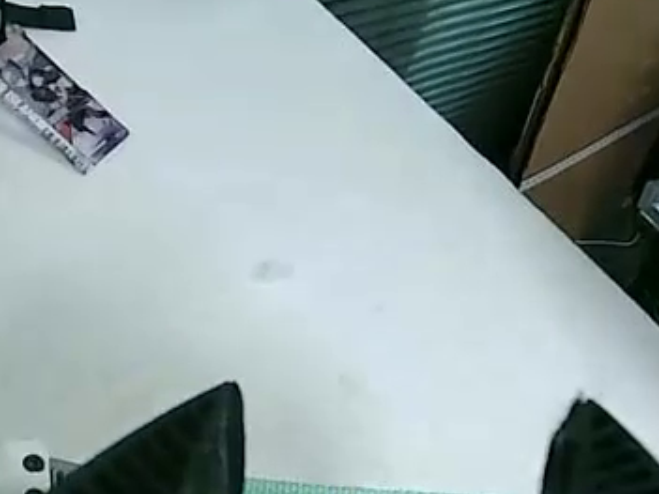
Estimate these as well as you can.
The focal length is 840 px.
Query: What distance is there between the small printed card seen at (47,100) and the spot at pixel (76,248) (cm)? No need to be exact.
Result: 11 cm
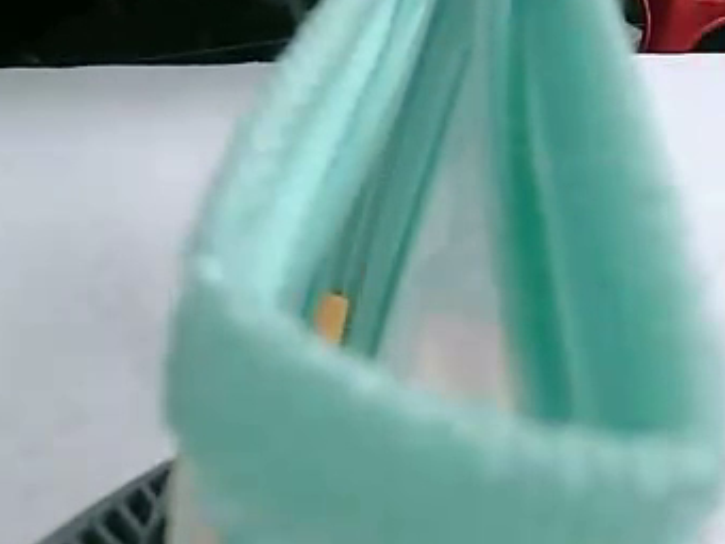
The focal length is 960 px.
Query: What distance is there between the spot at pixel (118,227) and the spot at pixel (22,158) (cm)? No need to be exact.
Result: 7 cm
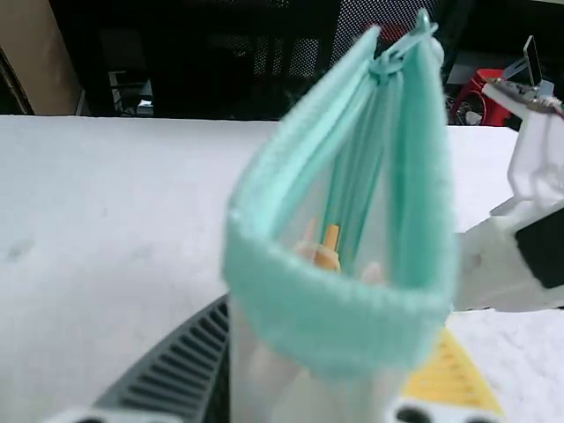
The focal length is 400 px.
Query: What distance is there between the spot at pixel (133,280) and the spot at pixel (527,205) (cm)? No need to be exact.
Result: 27 cm
